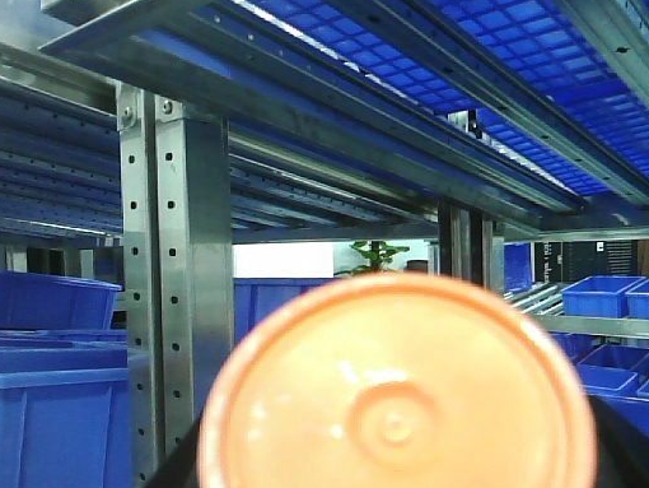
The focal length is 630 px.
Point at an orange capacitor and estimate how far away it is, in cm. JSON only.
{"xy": [400, 442], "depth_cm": 8.0}
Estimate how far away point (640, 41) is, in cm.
51.5
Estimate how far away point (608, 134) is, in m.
0.804
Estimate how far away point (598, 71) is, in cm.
62.0
